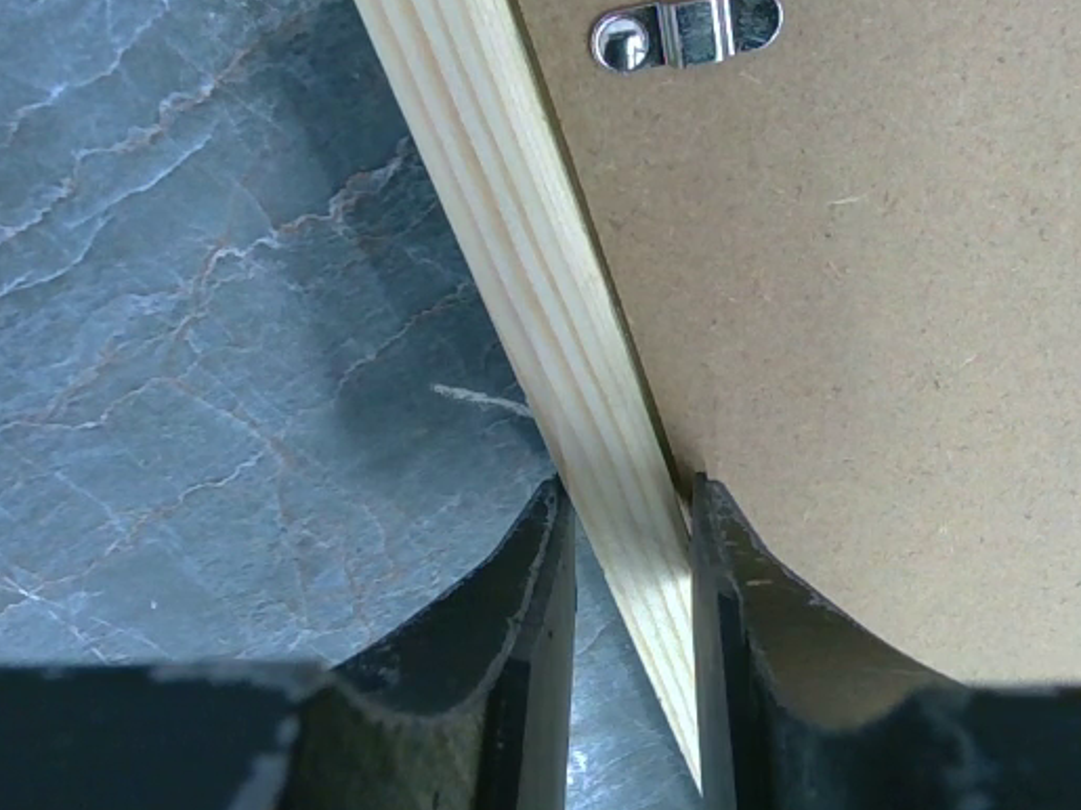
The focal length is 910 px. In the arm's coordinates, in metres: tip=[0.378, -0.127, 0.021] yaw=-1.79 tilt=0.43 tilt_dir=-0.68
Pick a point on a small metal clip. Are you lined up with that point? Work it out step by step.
Small metal clip: pixel (691, 32)
Where the gripper would land: (636, 499)
Error right in the image ≈ 0.008 m
Error up in the image ≈ 0.071 m
Image right, in the arm's axes = (cos(yaw), sin(yaw)) = (cos(-1.79), sin(-1.79)) = (-0.217, -0.976)
Image up, in the arm's axes = (-sin(yaw), cos(yaw)) = (0.976, -0.217)
Move = error right × image right + error up × image up = 0.008 × (-0.217, -0.976) + 0.071 × (0.976, -0.217) = (0.068, -0.023) m
Target = tip + move = (0.378, -0.127) + (0.068, -0.023) = (0.446, -0.150) m
Distance to move = √(0.068² + (-0.023)²) = 0.072 m
Lined up (within 0.02 m)? 0.072 ≥ 0.02, so no
